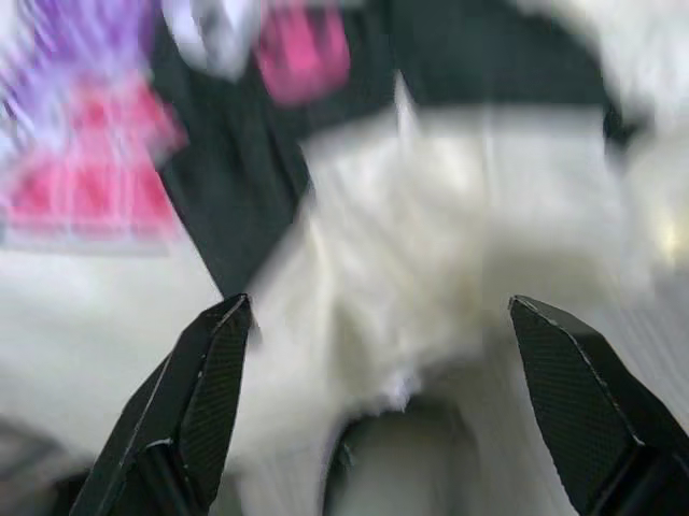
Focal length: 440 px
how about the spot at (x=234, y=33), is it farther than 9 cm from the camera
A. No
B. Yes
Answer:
B. Yes
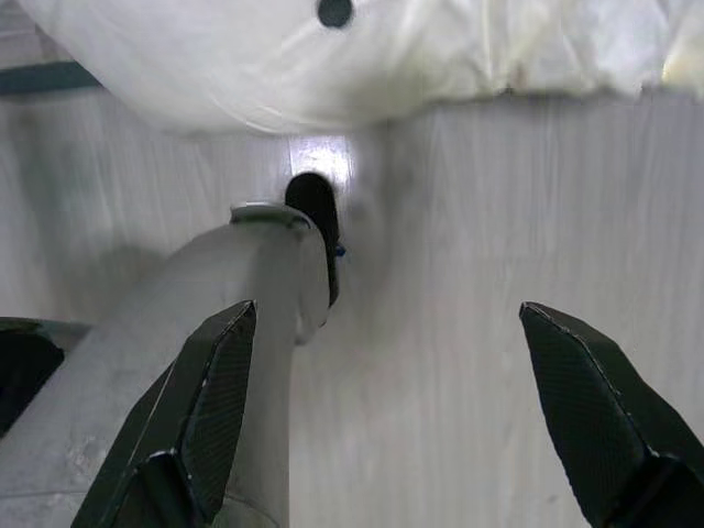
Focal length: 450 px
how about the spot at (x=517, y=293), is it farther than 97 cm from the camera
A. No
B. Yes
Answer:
A. No
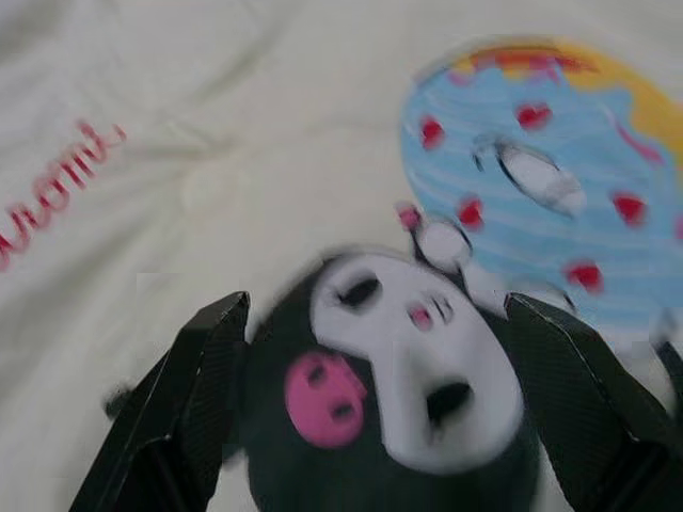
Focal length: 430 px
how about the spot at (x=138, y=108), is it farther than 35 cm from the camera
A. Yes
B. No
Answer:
B. No
